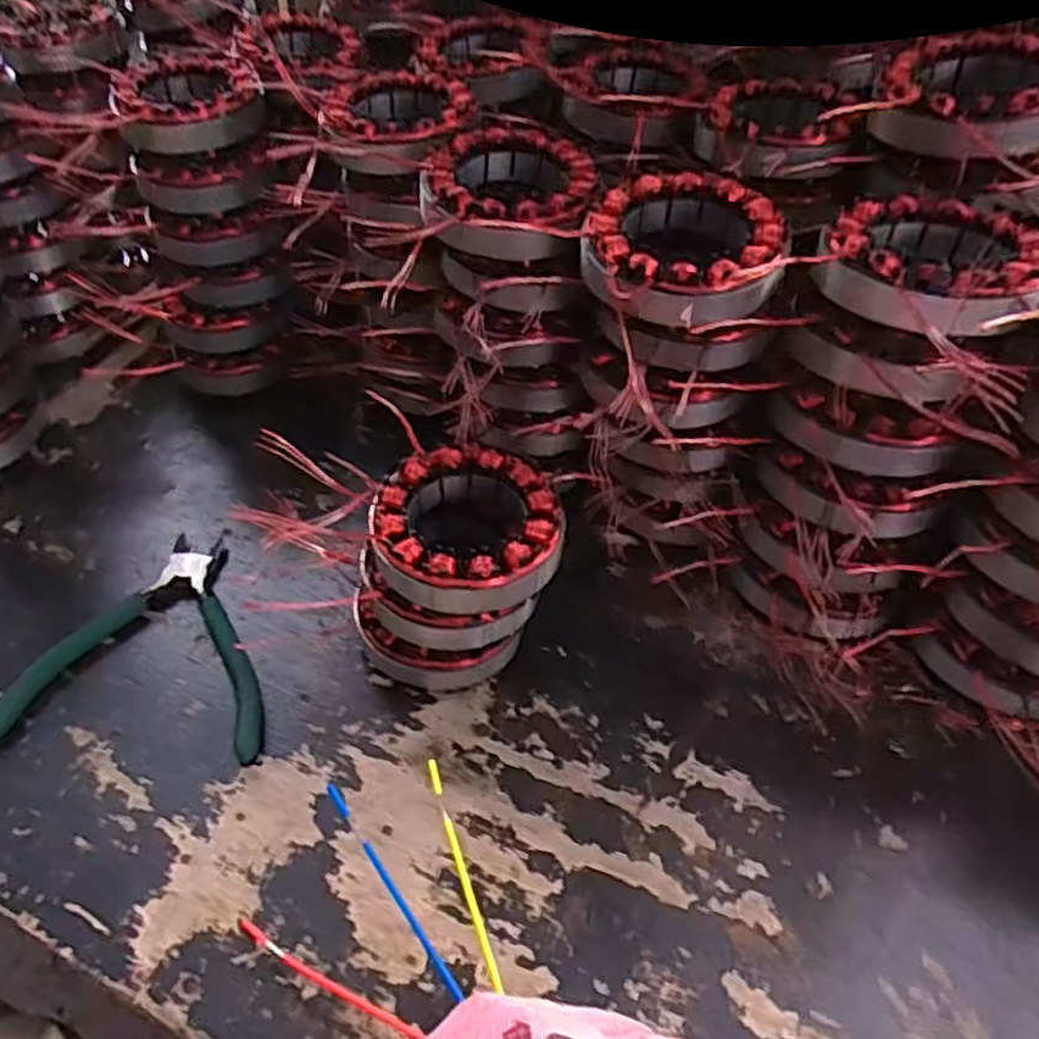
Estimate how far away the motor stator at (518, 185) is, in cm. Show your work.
Opposite edges: (419, 191), (596, 191)
Actual span ≈ 8.7 cm
Apparent span = 596 − 419 = 177 px
Focal length ≈ 790 px
Depth = focal length × actual span / apparent span = 790 × 8.7 / 177 = 38.8 cm
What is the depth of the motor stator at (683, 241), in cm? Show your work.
Opposite edges: (580, 250), (788, 250)
Actual span ≈ 9.3 cm
Apparent span = 788 − 580 = 208 px
Depth = focal length × actual span / apparent span = 790 × 9.3 / 208 = 35.3 cm
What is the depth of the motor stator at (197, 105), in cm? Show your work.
Opposite edges: (110, 105), (264, 105)
Actual span ≈ 9.3 cm
Apparent span = 264 − 110 = 154 px
Depth = focal length × actual span / apparent span = 790 × 9.3 / 154 = 47.7 cm
